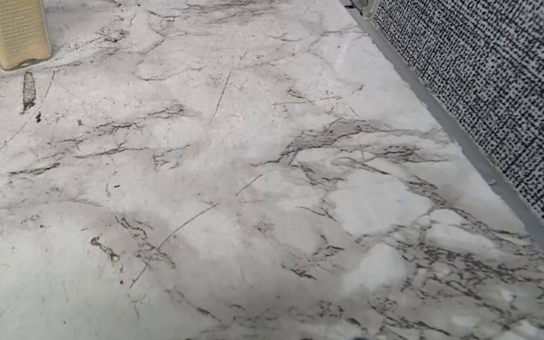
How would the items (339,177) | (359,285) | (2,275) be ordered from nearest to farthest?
(2,275)
(359,285)
(339,177)

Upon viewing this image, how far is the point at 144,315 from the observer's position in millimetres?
182

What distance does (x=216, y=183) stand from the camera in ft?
0.796

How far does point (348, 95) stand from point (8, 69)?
0.265 m

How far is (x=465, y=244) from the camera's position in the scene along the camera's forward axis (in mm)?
254

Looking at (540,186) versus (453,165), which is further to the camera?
(540,186)

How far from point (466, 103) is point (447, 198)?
0.521 ft

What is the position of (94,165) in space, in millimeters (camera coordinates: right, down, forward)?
(-110, -2, 230)

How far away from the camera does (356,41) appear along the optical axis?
0.380 meters

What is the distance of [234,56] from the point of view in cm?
33.3

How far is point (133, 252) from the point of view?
200 millimetres

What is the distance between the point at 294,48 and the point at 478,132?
0.166m

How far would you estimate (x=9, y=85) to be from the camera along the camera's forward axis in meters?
0.258

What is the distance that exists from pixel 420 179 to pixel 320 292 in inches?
4.12

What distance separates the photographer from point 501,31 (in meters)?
0.366

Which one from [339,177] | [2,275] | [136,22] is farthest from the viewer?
[136,22]

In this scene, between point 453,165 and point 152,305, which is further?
point 453,165

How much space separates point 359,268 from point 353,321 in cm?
2.8

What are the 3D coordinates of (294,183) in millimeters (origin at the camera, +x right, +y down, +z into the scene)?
(11, 7, 256)

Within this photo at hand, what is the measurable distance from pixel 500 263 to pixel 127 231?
195 mm

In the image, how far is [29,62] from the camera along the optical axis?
10.67 inches

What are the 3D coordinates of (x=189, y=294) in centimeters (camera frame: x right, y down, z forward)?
(-4.1, 5.7, 19.5)

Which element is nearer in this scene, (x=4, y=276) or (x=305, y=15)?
(x=4, y=276)
